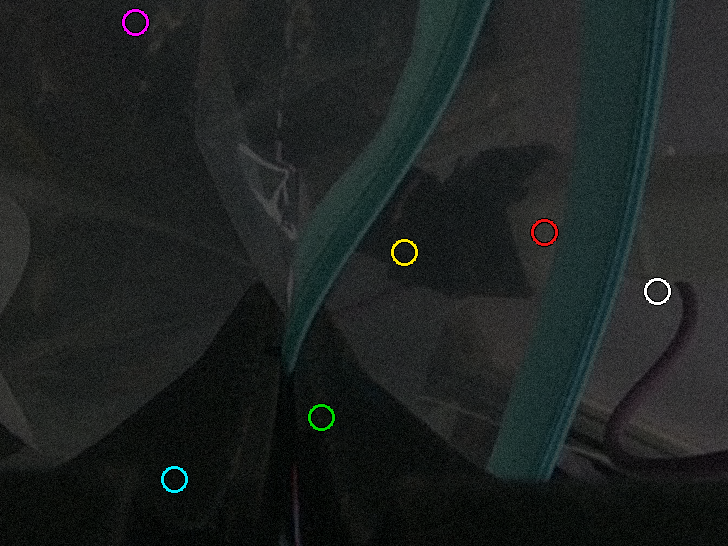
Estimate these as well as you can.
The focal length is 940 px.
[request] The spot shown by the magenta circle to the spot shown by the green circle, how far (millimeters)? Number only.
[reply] 340
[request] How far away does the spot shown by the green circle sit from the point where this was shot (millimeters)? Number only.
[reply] 93
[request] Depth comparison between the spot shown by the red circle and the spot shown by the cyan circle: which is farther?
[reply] spot shown by the red circle
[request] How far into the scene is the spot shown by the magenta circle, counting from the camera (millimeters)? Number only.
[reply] 395
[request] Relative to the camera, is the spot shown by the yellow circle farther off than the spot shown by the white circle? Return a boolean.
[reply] false
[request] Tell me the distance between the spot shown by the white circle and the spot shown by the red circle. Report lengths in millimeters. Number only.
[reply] 369
